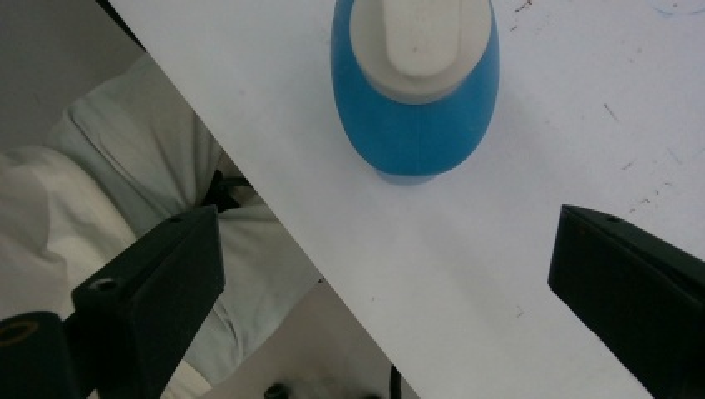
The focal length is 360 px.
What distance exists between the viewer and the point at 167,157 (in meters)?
0.440

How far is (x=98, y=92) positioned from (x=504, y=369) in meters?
0.546

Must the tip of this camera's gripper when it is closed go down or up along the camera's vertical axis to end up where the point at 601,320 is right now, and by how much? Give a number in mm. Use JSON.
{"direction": "down", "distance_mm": 19}

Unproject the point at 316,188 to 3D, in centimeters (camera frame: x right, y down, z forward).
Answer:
(-2.6, -0.9, 27.8)

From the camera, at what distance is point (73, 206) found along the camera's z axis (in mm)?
379

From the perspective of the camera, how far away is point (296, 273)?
40.3 centimetres

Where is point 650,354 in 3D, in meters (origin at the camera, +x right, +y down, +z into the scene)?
(0.057, 0.030, 0.069)

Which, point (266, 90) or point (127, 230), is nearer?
point (266, 90)

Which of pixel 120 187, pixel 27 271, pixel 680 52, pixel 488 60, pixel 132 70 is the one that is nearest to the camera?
pixel 488 60

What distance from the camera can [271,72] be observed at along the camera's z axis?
27.8 cm

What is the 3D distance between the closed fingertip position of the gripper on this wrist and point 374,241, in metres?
0.164

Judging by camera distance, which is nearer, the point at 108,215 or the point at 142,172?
the point at 108,215

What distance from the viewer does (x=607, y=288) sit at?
78 millimetres

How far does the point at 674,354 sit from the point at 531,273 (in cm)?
21.4

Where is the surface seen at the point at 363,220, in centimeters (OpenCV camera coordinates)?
(0.9, 1.5, 27.5)

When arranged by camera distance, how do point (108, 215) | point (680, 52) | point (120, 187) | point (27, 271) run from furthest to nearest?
point (120, 187) > point (108, 215) > point (27, 271) > point (680, 52)

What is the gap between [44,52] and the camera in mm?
1024

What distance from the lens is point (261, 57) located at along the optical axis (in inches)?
10.97

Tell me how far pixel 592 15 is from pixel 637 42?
0.035 metres

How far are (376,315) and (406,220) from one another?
0.077 meters

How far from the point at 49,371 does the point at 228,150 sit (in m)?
0.251

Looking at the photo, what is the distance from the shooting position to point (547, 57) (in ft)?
0.831

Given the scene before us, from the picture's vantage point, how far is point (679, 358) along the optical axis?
6.3 centimetres

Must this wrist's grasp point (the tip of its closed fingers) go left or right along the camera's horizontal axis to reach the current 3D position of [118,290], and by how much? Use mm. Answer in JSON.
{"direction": "left", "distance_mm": 48}

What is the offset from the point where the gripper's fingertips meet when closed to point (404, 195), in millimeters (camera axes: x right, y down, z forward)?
(31, -12, 158)

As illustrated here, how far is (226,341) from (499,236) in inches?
11.90

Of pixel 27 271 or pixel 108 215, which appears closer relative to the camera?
pixel 27 271
